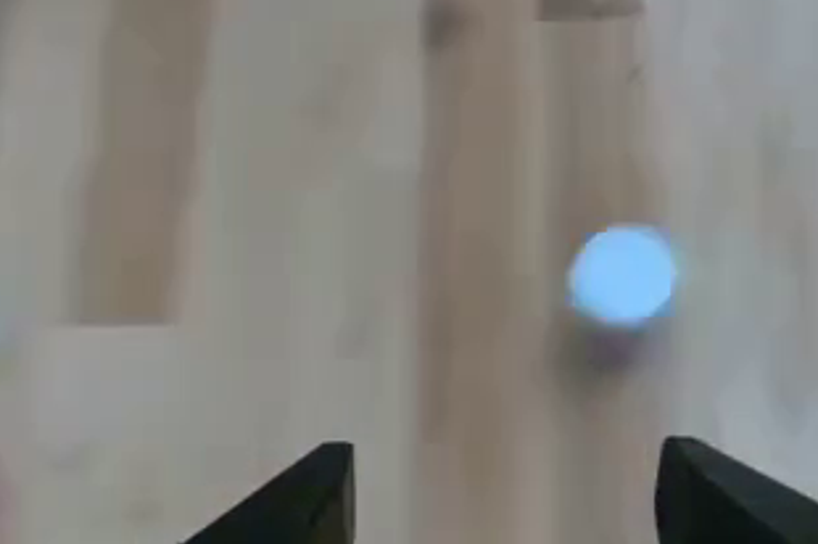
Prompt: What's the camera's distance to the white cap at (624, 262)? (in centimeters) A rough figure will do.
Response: About 22 cm from the camera.

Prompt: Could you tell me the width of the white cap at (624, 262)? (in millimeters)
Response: Maybe 28 mm.

